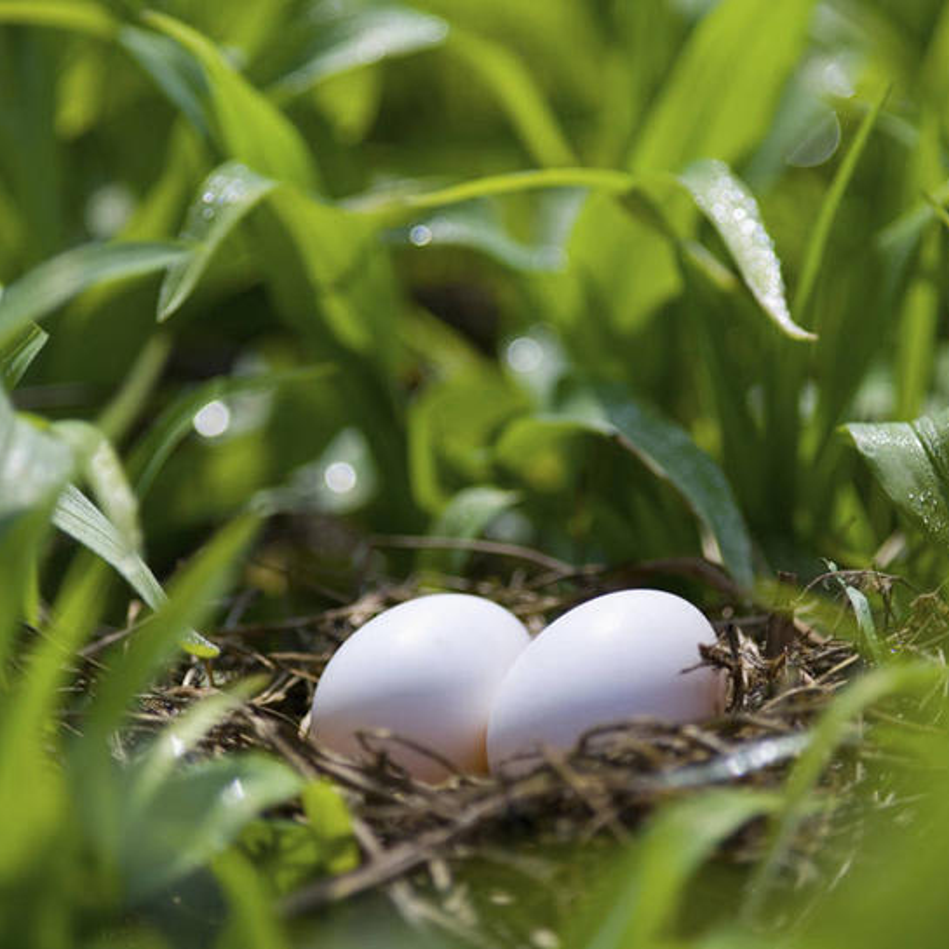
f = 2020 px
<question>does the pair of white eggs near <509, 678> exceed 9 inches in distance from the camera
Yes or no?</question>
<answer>yes</answer>
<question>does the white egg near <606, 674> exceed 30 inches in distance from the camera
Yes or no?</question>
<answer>no</answer>
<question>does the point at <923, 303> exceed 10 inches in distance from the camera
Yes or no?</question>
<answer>yes</answer>
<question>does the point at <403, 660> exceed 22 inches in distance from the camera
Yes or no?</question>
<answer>no</answer>
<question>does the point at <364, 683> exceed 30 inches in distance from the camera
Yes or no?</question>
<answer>no</answer>
